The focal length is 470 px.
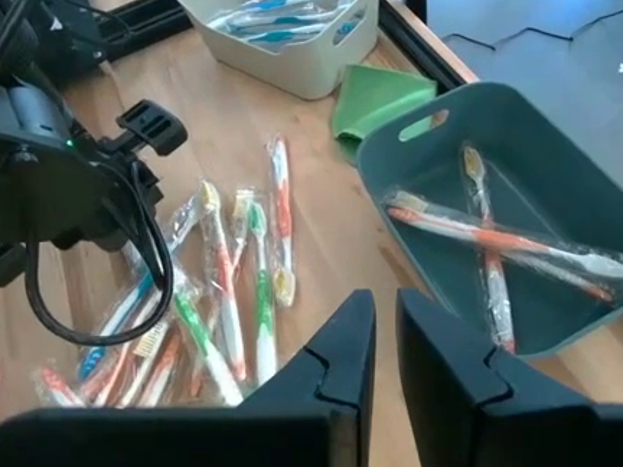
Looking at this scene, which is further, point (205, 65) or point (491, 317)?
point (205, 65)

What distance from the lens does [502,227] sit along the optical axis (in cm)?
35.2

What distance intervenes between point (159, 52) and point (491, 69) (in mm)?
1322

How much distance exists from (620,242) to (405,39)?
309 mm

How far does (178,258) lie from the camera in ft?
1.393

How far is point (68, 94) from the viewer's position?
1.903 ft

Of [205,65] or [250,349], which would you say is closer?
[250,349]

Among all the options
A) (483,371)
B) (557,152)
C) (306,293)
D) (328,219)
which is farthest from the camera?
(328,219)

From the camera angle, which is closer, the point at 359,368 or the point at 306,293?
the point at 359,368

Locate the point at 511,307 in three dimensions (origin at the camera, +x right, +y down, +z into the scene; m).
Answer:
(0.150, 0.055, 0.339)

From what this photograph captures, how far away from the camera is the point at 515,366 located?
0.214 feet

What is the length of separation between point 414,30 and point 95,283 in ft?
1.349

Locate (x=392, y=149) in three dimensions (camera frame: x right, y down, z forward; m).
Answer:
(0.067, -0.069, 0.376)

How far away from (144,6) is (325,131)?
0.326 m

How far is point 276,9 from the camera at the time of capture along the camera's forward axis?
20.22 inches

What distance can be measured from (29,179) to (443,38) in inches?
68.18

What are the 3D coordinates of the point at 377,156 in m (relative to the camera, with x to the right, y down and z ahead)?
(0.053, -0.061, 0.367)

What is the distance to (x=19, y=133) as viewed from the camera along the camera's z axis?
23.4cm

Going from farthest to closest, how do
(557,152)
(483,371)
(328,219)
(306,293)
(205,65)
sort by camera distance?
(205,65) > (328,219) > (306,293) > (557,152) > (483,371)

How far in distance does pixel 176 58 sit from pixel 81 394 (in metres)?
0.392

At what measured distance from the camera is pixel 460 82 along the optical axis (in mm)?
444

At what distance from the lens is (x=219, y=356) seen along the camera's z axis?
0.361 meters

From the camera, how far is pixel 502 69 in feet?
5.111
